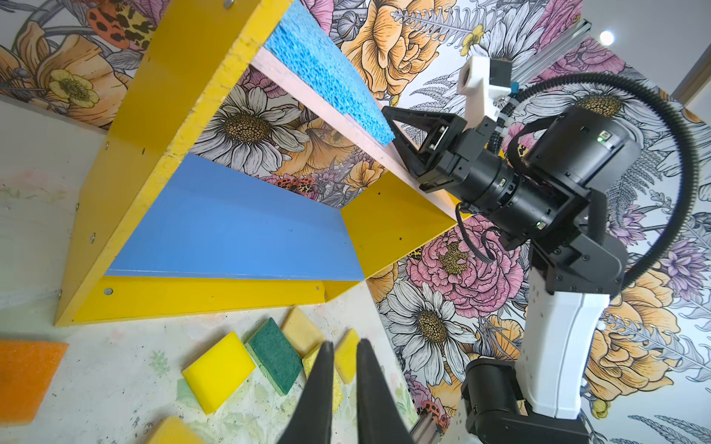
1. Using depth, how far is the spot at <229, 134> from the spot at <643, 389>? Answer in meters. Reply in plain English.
A straight line from the spot at <229, 134> to the spot at <643, 389> would be 1.103 meters long.
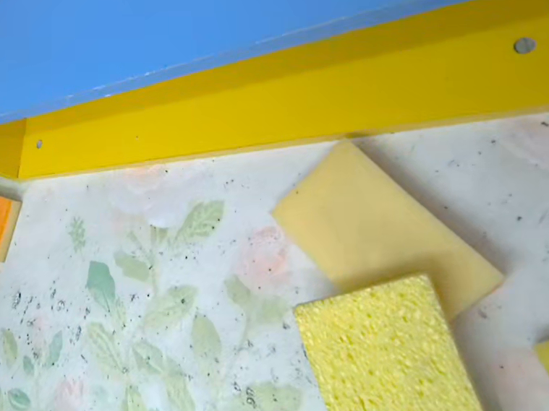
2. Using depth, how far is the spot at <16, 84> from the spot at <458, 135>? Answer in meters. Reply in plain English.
A straight line from the spot at <16, 84> to the spot at <458, 135> would be 0.302 meters long.
